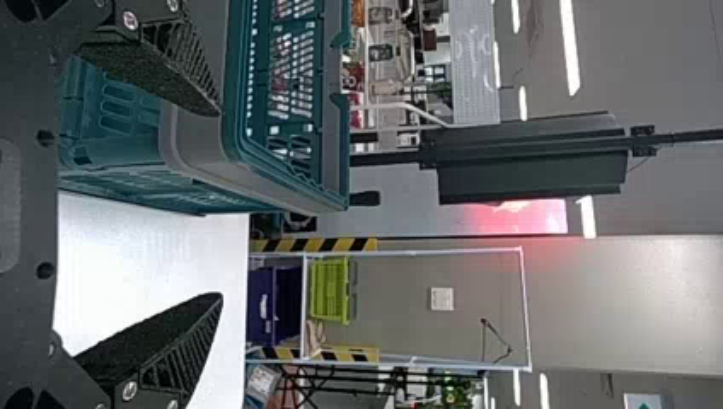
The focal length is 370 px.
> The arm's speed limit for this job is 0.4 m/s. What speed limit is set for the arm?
0.4 m/s
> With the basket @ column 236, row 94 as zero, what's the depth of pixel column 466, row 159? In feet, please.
Pixel column 466, row 159 sits 3.9ft further back.
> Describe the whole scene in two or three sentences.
The view is turned on its side, with two black gripper fingers reaching in over a white surface and a teal and gray plastic basket close by. Behind them is a room with gray walls, a white frame with yellow and black striped tape, and a few more plastic containers. Bright strip lights show on the ceiling, and there is a red glow near a dark panel.
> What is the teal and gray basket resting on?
The teal and gray basket is on the white surface.
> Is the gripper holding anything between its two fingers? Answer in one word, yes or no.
No
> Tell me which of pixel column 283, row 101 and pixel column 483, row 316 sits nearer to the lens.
Pixel column 283, row 101 is the nearer one.
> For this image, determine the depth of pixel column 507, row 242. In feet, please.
Pixel column 507, row 242 sits about 6.9ft away.
